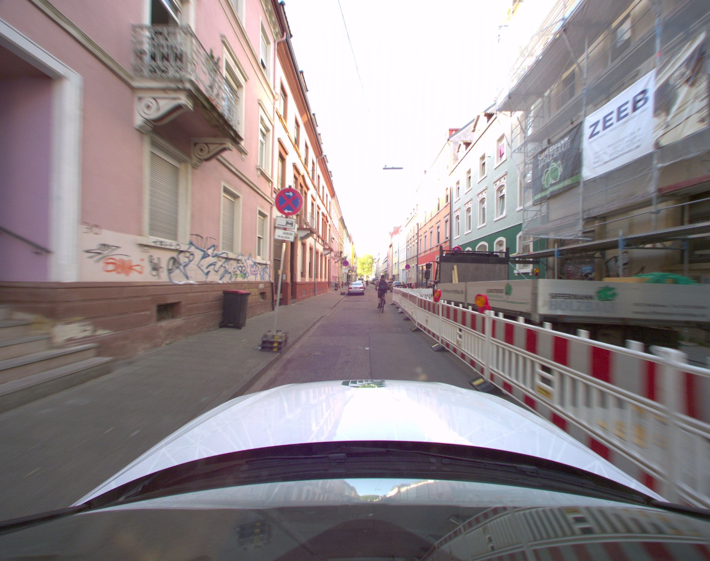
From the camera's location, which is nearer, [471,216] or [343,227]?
[471,216]

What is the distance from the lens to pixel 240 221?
8.55 m

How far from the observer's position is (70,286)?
358 centimetres

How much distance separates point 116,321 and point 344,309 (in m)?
10.3

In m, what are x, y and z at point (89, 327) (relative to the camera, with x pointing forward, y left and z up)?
(3.79, 3.86, -0.68)

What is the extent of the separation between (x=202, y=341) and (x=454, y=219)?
22.1 m

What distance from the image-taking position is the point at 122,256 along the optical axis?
4408 mm

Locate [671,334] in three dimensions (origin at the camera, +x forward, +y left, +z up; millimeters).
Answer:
(4289, -5024, -885)

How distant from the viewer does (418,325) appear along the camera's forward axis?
25.8 feet

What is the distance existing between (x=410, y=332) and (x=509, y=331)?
4.45 metres

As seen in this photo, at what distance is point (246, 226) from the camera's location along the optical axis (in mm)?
9080

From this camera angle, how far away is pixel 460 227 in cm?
2170

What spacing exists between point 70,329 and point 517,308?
6569mm

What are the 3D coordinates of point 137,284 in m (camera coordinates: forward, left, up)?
(4.62, 3.87, -0.10)

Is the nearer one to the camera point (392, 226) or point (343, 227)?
point (343, 227)

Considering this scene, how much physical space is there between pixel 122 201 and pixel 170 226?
1384 millimetres

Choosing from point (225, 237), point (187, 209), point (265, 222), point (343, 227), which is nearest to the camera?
point (187, 209)

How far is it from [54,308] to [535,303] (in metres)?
6.68

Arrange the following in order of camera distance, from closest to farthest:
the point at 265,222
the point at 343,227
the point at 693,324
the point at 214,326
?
the point at 693,324 → the point at 214,326 → the point at 265,222 → the point at 343,227

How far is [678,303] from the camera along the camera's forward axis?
3907 millimetres

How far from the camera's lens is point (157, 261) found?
5.13 m

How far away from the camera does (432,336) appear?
21.4 feet

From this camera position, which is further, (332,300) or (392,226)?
(392,226)
